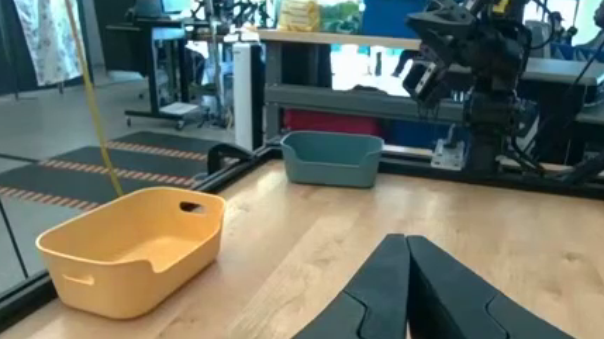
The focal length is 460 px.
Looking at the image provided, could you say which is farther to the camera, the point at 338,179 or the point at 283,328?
the point at 338,179

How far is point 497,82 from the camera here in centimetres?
62.4

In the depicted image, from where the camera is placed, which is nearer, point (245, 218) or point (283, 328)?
point (283, 328)

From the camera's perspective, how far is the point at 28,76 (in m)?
3.939

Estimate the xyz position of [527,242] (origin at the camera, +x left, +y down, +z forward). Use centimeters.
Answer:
(-25.9, 8.4, 49.3)

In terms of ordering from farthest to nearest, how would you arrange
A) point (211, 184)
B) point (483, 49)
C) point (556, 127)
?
1. point (556, 127)
2. point (211, 184)
3. point (483, 49)

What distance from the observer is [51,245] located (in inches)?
16.00

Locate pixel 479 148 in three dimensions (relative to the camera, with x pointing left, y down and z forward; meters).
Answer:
(-0.280, -0.034, 0.691)

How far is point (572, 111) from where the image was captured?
990mm

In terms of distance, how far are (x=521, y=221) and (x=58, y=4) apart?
4.180m

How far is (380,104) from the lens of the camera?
1.328 meters

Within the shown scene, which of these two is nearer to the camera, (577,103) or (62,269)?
(62,269)

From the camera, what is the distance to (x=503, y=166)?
28.26 inches

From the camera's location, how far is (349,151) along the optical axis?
747mm

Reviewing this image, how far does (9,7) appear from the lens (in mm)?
3783

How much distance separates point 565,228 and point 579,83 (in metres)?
0.613

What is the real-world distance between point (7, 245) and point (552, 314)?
228.6 cm

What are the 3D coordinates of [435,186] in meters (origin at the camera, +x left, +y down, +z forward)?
(-0.200, 0.025, 0.663)

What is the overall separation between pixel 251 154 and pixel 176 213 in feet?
0.888

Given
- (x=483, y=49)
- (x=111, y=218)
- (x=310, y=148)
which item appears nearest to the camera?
(x=111, y=218)

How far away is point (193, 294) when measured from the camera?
1.342 feet

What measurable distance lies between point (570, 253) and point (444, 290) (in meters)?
0.485

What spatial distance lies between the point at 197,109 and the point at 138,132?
1.695 ft
